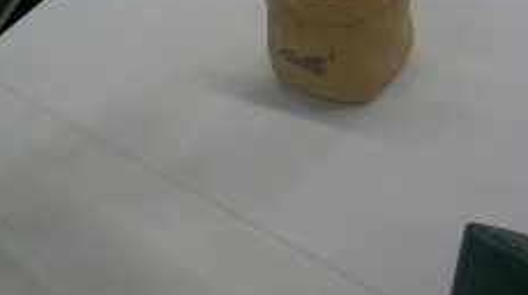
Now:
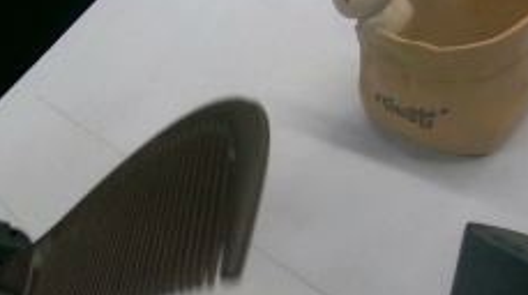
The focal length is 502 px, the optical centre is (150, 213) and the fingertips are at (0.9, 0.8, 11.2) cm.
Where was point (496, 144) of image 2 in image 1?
[375, 92]
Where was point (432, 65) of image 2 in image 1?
[319, 11]
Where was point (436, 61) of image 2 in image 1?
[322, 6]
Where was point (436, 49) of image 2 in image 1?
out of view
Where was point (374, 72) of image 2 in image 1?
[278, 27]
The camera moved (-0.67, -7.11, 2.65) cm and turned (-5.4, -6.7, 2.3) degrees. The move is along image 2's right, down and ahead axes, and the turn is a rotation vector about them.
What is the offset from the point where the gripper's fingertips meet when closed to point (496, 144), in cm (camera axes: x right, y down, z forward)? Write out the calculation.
Match in image 1: (375, 92)
Lens distortion: small
With the camera's turn undone = (375, 92) rotated by (5.4, 6.7, -2.3) degrees = (451, 20)
Shift in y = 20 - 144 = -124 px
Pixels from centre = 20 - 213 = -193 px
Depth = (focal length * move down - pixels from centre * move ahead) / shift = (502 * (-7.11) - (-193) * 2.65) / (-124) = (-3569.22 - (-511.45)) / (-124) = -3057.77 / (-124) = 24.7 cm
Right of the camera: about 17.2 cm
Down from the camera: about -3.4 cm
Offset = (right, down, depth) - fingertips = (17.2, -3.4, 24.7) - (0.9, 0.8, 11.2) = (16.3, -4.2, 13.5) cm
Would closing now pinch that exact spot? no
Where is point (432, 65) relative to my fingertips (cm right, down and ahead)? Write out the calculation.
Match in image 1: (319, 11)
Lens distortion: small
With the camera's turn undone = (319, 11) rotated by (5.4, 6.7, -2.3) degrees = (387, -67)
Shift in y = -67 - 65 = -132 px
Pixels from centre = -67 - 213 = -280 px
Depth = (focal length * move down - pixels from centre * move ahead) / shift = (502 * (-7.11) - (-280) * 2.65) / (-132) = (-3569.22 - (-742)) / (-132) = -2827.22 / (-132) = 21.4 cm
Right of the camera = (x - centre x) * depth / focal length = (432 - 150) * 21.4 / 502 = 12.0 cm
Down from the camera = (y - centre y) * depth / focal length = (65 - 213) * 21.4 / 502 = -6.3 cm
Offset = (right, down, depth) - fingertips = (12.0, -6.3, 21.4) - (0.9, 0.8, 11.2) = (11.1, -7.1, 10.2) cm
Would closing now pinch that exact spot? no
